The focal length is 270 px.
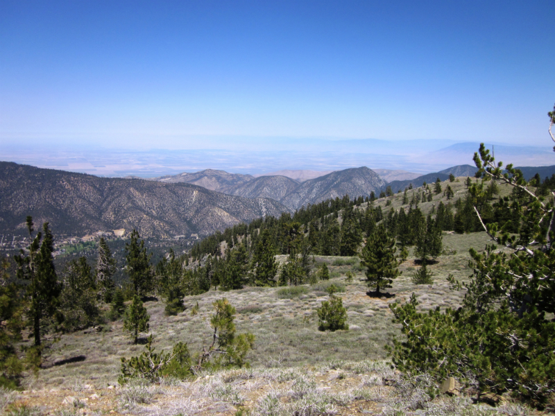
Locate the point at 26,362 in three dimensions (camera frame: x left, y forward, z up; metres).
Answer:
(9.40, 10.10, -5.80)

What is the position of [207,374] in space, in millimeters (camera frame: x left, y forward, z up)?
(2432, 9336, -5764)

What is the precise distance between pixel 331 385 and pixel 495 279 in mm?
5387

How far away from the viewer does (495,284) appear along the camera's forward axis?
6891mm

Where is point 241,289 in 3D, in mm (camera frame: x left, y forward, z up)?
(4867, 36812, -11104)

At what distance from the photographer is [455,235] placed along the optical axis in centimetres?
6000

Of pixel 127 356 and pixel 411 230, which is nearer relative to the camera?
pixel 127 356

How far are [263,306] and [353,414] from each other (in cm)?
2039

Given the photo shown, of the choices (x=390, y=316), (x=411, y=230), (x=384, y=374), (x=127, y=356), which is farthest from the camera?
(x=411, y=230)

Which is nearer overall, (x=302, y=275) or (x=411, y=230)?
(x=302, y=275)

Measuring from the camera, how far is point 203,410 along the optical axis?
6074 millimetres

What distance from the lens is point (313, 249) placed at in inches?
2549

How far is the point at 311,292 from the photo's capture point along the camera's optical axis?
94.2 ft

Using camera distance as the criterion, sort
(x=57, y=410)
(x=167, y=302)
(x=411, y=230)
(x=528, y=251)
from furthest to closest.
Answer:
1. (x=411, y=230)
2. (x=167, y=302)
3. (x=528, y=251)
4. (x=57, y=410)

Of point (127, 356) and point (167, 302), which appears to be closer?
point (127, 356)

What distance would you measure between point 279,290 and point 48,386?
23.2 metres

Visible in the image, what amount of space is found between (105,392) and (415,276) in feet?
99.2

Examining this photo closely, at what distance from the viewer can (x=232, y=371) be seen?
9289mm

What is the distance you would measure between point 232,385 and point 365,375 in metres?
4.12

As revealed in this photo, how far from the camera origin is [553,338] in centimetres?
577

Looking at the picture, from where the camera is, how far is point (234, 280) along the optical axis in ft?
128

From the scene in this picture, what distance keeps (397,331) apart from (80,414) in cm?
1665

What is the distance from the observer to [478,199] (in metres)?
7.30
